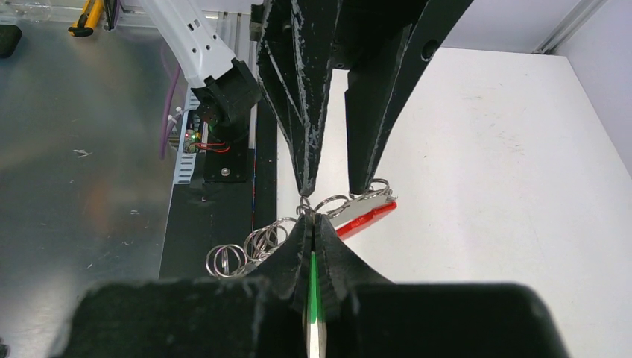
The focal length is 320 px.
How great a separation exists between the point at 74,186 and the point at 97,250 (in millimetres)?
117

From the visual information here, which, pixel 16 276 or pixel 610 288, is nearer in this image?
pixel 16 276

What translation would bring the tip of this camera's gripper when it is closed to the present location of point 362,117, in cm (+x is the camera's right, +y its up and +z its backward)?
(2.5, 5.1, -1.8)

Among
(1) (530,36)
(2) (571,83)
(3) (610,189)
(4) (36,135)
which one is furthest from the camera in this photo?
(1) (530,36)

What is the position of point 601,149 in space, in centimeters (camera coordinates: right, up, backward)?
(58.6, 6.6, -65.5)

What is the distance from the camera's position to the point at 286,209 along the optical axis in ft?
1.700

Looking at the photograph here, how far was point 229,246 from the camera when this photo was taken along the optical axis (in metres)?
0.479

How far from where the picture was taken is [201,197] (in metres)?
0.507

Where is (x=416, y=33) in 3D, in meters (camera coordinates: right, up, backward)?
(0.041, 0.062, -0.133)

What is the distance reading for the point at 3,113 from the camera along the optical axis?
532 mm

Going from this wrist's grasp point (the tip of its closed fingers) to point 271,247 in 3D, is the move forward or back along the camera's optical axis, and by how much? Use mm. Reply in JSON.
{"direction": "forward", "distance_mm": 333}

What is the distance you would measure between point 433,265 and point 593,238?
0.312 meters

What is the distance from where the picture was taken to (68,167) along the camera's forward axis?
50.4 centimetres

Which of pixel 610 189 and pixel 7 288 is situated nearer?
pixel 7 288

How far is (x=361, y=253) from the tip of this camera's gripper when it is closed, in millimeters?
370

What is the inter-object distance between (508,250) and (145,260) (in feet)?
1.871

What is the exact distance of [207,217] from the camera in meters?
0.494

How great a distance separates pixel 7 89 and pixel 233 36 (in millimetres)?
406

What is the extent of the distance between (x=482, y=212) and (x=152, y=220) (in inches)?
21.32

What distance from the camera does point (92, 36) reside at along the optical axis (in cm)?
62.2

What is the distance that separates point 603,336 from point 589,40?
0.632 m

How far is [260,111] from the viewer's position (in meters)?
0.596

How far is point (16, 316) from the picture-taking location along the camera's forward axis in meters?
0.411

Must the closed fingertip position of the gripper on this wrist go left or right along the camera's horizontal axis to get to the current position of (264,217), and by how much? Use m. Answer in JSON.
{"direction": "left", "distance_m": 0.080}

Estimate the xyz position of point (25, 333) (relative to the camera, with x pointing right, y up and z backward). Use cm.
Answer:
(-36.9, -19.3, -40.5)

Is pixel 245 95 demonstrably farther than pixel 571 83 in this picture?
No

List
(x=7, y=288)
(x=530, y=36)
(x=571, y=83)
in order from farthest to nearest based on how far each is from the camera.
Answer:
(x=530, y=36)
(x=571, y=83)
(x=7, y=288)
